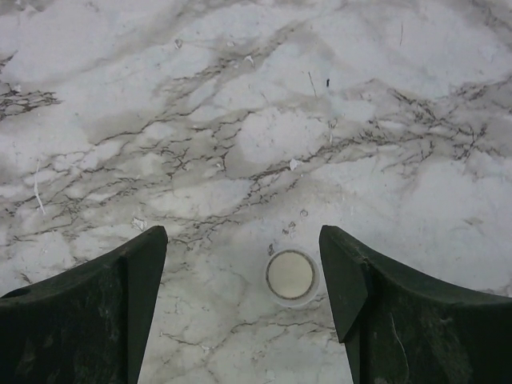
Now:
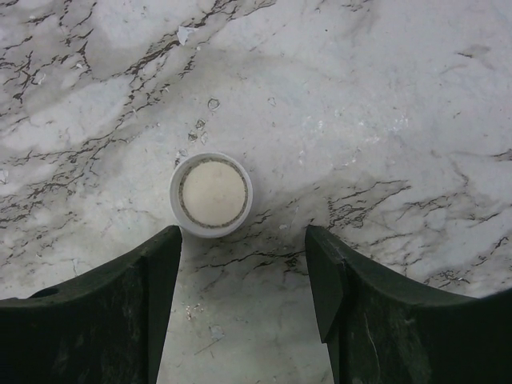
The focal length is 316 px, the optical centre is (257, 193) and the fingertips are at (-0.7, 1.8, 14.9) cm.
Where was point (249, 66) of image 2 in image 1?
[332, 195]
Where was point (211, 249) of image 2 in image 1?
[280, 312]
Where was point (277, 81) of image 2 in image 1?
[348, 209]
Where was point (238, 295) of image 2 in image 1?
[292, 350]
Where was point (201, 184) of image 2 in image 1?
[283, 266]
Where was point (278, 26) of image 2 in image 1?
[355, 174]
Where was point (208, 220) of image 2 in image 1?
[282, 292]
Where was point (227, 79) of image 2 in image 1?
[316, 200]
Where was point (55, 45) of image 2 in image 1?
[206, 148]
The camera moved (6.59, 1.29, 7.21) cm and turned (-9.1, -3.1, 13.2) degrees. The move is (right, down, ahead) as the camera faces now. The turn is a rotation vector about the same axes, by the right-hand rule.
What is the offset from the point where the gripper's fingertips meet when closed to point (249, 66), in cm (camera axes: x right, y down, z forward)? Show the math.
Match in image 1: (332, 195)
Lens distortion: small
With the camera's turn undone = (332, 195) rotated by (9.1, 3.1, -13.2) degrees = (344, 125)
Parallax in x = 344 - 249 = 95 px
Pixels from centre = 344 - 257 = 87 px
Depth = (focal length · move right - pixels from centre · move ahead) / parallax = (316 · 6.59 - 87 · 7.21) / 95 = (2082.44 - 627.27) / 95 = 1455.17 / 95 = 15.3 cm
Right of the camera = (x - centre x) · depth / focal length = (249 - 257) · 15.3 / 316 = -0.4 cm
Down from the camera = (y - centre y) · depth / focal length = (66 - 193) · 15.3 / 316 = -6.1 cm
From the fingertips = (right, down, depth) - fingertips = (-0.4, -6.1, 15.3) - (-0.7, 1.8, 14.9) = (0.3, -7.9, 0.4) cm
Between the fingers? no
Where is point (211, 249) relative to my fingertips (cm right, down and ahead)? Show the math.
Match in image 1: (280, 312)
Lens distortion: small
With the camera's turn undone = (280, 312) rotated by (9.1, 3.1, -13.2) degrees = (316, 249)
Parallax in x = 316 - 211 = 105 px
Pixels from centre = 316 - 257 = 59 px
Depth = (focal length · move right - pixels from centre · move ahead) / parallax = (316 · 6.59 - 59 · 7.21) / 105 = (2082.44 - 425.39) / 105 = 1657.05 / 105 = 15.8 cm
Right of the camera = (x - centre x) · depth / focal length = (211 - 257) · 15.8 / 316 = -2.3 cm
Down from the camera = (y - centre y) · depth / focal length = (249 - 193) · 15.8 / 316 = 2.8 cm
From the fingertips = (right, down, depth) - fingertips = (-2.3, 2.8, 15.8) - (-0.7, 1.8, 14.9) = (-1.6, 1.0, 0.9) cm
Between the fingers? maybe
